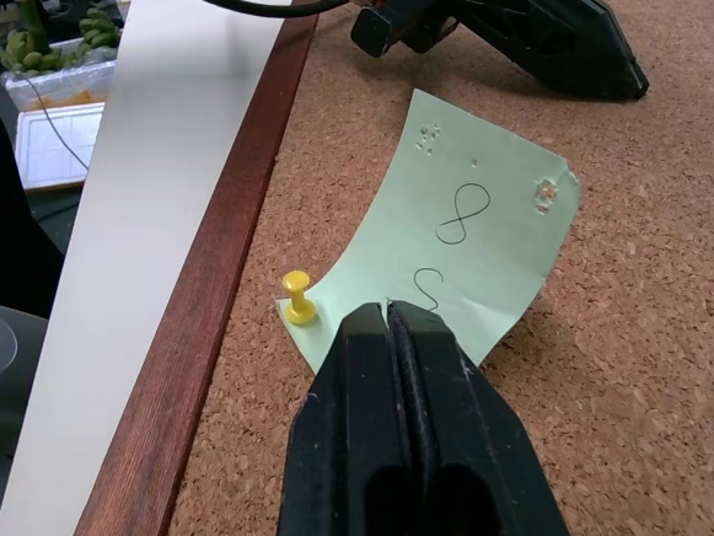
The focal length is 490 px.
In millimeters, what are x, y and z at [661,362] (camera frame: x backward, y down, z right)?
(-110, 21, 68)

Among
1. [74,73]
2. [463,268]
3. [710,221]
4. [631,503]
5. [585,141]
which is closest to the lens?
[631,503]

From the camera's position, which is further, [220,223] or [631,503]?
[220,223]

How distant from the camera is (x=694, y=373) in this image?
108 millimetres

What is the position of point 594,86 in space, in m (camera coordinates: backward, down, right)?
(-0.176, -0.065, 0.084)

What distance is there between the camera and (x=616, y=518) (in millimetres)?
90

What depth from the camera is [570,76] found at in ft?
0.578

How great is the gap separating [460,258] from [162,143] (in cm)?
14.3

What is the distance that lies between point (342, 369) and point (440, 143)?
0.219ft

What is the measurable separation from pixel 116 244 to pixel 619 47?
0.592 feet

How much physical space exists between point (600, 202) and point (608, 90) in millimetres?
56

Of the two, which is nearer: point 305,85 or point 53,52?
point 305,85

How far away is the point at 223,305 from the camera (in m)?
0.127

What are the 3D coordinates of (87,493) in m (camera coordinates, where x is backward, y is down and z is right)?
(-0.101, 0.049, -0.058)

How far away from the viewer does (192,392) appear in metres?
0.111

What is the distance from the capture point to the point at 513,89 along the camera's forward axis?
190 mm

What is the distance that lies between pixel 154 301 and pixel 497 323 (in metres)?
0.094

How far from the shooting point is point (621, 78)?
0.561 ft

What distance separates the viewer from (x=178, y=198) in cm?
17.1

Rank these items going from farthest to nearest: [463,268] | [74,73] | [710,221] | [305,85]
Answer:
[74,73] > [305,85] > [710,221] > [463,268]

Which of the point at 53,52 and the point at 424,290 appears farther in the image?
the point at 53,52

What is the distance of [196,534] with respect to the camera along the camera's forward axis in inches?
3.60

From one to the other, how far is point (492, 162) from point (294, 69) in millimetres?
137
